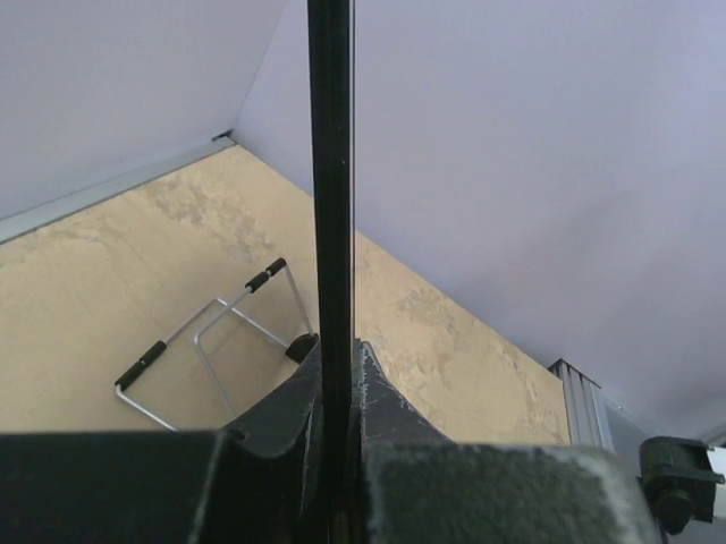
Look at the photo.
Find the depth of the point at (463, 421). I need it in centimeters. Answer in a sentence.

From where the picture was taken, the point at (463, 421) is about 57.0 cm away.

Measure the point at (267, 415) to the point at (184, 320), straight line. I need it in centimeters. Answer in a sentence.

The Euclidean distance from the point at (267, 415) to the point at (184, 320) measures 39.9 cm.

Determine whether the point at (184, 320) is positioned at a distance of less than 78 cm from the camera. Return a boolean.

true

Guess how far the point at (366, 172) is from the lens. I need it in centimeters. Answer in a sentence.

The camera sees the point at (366, 172) at a depth of 75.1 cm.

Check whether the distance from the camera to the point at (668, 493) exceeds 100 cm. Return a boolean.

false

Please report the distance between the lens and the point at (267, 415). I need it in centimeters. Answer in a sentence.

In camera coordinates, the point at (267, 415) has a depth of 8.3 cm.

